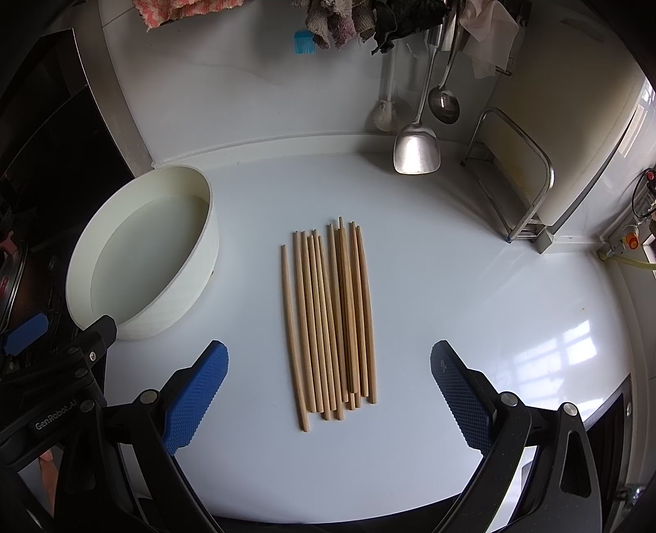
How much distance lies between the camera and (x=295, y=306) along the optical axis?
0.985 ft

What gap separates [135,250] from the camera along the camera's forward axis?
12.21 inches

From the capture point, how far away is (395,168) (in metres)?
0.40

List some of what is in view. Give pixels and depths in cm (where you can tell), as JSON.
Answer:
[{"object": "metal spatula", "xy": [416, 151], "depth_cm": 37.5}, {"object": "ladle", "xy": [443, 102], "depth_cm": 30.7}, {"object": "metal rack", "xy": [549, 174]}]

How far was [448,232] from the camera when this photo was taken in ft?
1.18

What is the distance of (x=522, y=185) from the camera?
32.0 cm

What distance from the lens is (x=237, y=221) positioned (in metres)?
0.36

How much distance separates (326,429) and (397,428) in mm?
78

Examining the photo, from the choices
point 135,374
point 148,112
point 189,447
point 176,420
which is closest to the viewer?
point 176,420

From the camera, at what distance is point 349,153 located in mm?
449

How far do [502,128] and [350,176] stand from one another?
0.31 metres

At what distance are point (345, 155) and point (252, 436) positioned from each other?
477 millimetres

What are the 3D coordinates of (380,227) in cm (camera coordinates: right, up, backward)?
(7.5, 7.4, -35.9)

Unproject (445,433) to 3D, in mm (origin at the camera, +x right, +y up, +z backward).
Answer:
(132, -176, -224)

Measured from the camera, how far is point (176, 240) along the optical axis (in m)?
0.32

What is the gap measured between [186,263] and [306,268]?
0.15 m

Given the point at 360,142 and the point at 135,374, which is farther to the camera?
the point at 360,142

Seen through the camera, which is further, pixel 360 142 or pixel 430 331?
pixel 360 142
